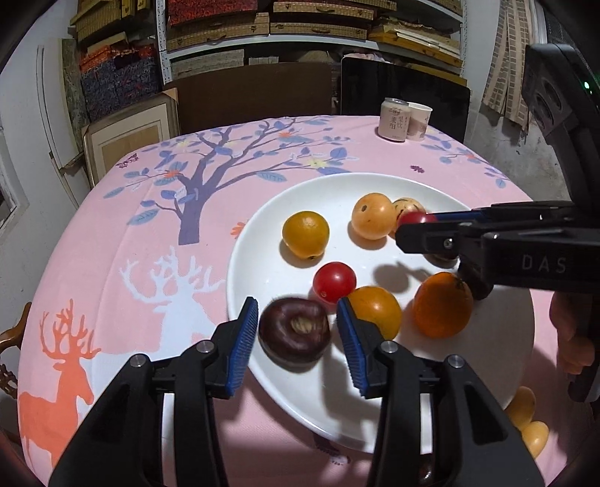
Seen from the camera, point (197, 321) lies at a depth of 157 mm.
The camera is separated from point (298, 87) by 1010 mm.
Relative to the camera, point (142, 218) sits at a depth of 239 mm.
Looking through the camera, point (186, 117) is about 969 mm away.
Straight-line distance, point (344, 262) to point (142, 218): 240 mm.
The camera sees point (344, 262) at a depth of 190 mm.
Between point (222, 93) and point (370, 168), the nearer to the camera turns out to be point (370, 168).
